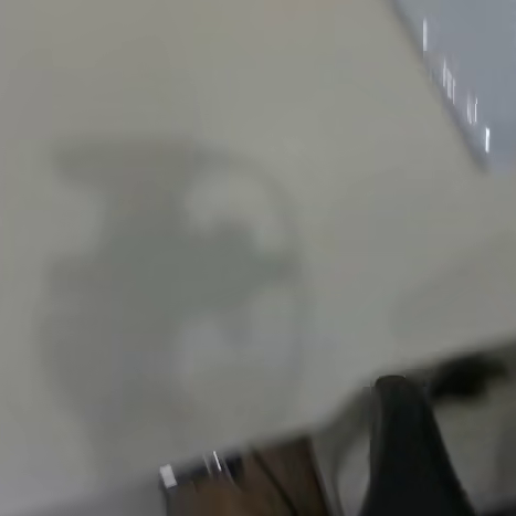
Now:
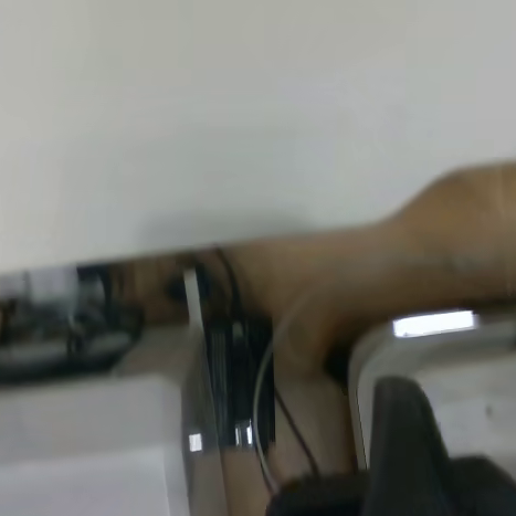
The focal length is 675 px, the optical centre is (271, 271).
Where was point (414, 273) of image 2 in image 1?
hidden
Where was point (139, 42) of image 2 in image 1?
[104, 336]
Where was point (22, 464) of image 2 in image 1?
out of view
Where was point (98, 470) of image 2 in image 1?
out of view
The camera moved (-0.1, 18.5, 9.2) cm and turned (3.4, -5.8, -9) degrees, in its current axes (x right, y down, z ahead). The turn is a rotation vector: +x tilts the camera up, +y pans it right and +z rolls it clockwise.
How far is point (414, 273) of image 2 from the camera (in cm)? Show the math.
In image 1: hidden, so can't triangulate
Depth by eye ≈ 91.8 cm
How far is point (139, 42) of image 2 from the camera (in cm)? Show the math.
In image 1: (104, 336)
Lens distortion: small
Corrected for the turn = (104, 336) rotated by (-3.4, 5.8, 9) degrees = (163, 353)
Disparity in y = 353 - 42 = 311 px
Pixels from centre = 353 - 271 = 82 px
Depth = (focal length * move down - pixels from centre * move ahead) / disparity = (675 * 18.5 - 82 * 9.2) / 311 = (12487.5 - 754.4) / 311 = 11733.1 / 311 = 37.7 cm
